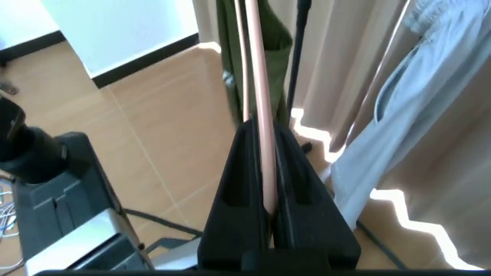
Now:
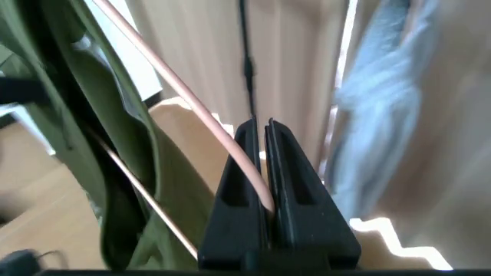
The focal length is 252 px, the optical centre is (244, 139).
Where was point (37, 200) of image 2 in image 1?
[70, 119]
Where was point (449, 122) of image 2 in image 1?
out of view
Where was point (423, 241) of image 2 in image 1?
[433, 219]
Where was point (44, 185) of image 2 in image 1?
[78, 107]
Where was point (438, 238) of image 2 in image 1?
[448, 218]
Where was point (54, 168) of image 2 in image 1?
[89, 93]
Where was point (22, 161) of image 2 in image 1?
[59, 82]
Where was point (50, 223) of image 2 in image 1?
hidden
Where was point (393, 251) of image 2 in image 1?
[402, 223]
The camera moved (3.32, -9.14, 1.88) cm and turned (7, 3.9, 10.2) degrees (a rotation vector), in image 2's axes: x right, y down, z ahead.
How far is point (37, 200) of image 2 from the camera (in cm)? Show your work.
Same point in image 1: (70, 119)
Lens distortion: small
Without the rotation = (70, 119) rotated by (-7, -3.9, -10.2) degrees = (44, 184)
Shift in y = 184 − 200 = -16 px
Pixels from centre = 184 − 139 = 45 px
Depth = (focal length × move down − pixels from centre × move ahead) / shift = (252 × (-9.14) − 45 × 1.88) / (-16) = (-2303.28 − 84.6) / (-16) = -2387.88 / (-16) = 149.2 cm
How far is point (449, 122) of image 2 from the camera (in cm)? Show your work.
Same point in image 1: out of view, so can't triangulate
Estimated depth ≈ 55.9 cm
